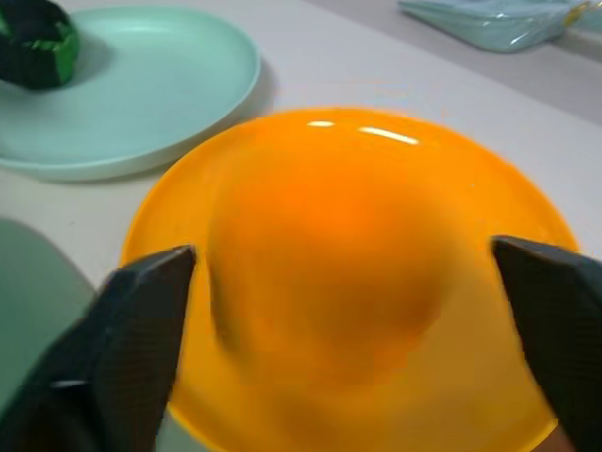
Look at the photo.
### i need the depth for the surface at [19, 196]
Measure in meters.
0.220

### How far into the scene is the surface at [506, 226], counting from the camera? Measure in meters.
0.203

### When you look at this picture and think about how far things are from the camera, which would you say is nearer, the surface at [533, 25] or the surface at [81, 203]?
surface at [81, 203]

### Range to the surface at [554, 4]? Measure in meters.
0.376

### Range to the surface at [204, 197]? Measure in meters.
0.214

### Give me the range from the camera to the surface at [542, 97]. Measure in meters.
0.307

